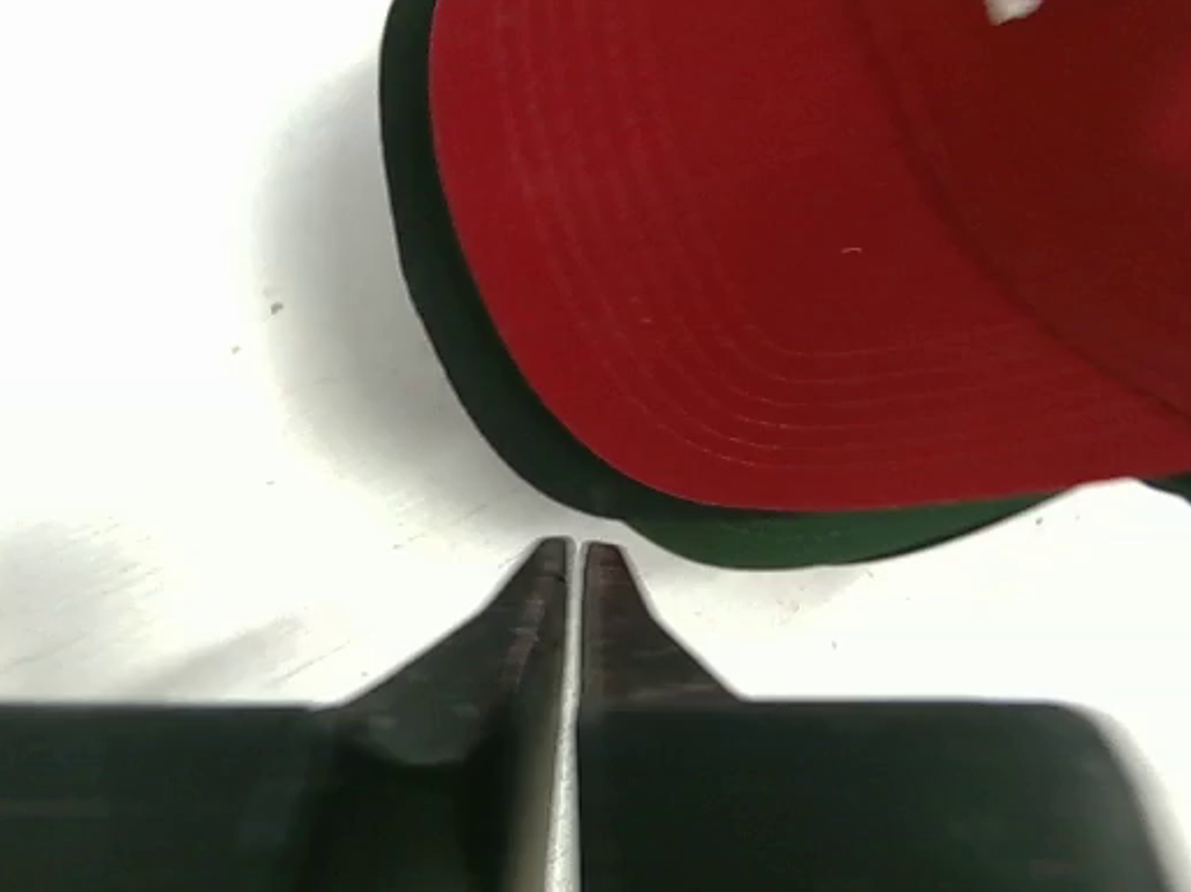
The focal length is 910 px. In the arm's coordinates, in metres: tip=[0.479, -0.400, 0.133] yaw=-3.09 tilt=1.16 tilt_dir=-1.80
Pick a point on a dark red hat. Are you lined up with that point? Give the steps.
Dark red hat: at (863, 202)
Where the gripper would land, going straight down: (374, 590)
Error right in the image ≈ 0.035 m
Error up in the image ≈ 0.058 m
Image right, in the arm's axes = (cos(yaw), sin(yaw)) = (cos(-3.09), sin(-3.09)) = (-0.999, -0.052)
Image up, in the arm's axes = (-sin(yaw), cos(yaw)) = (0.052, -0.999)
Move = error right × image right + error up × image up = 0.035 × (-0.999, -0.052) + 0.058 × (0.052, -0.999) = (-0.032, -0.060) m
New position = tip + move = (0.479, -0.400) + (-0.032, -0.060) = (0.447, -0.460) m
Distance to move = √((-0.032)² + (-0.060)²) = 0.068 m
Lined up (within 0.02 m)? 0.068 ≥ 0.02, so no
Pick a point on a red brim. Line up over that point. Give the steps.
Red brim: at (728, 276)
Where the gripper would land, going straight down: (374, 590)
Error right in the image ≈ 0.027 m
Error up in the image ≈ 0.053 m
Image right, in the arm's axes = (cos(yaw), sin(yaw)) = (cos(-3.09), sin(-3.09)) = (-0.999, -0.052)
Image up, in the arm's axes = (-sin(yaw), cos(yaw)) = (0.052, -0.999)
Move = error right × image right + error up × image up = 0.027 × (-0.999, -0.052) + 0.053 × (0.052, -0.999) = (-0.024, -0.054) m
New position = tip + move = (0.479, -0.400) + (-0.024, -0.054) = (0.455, -0.454) m
Distance to move = √((-0.024)² + (-0.054)²) = 0.059 m
Lined up already (within 0.02 m)? 0.059 ≥ 0.02, so no
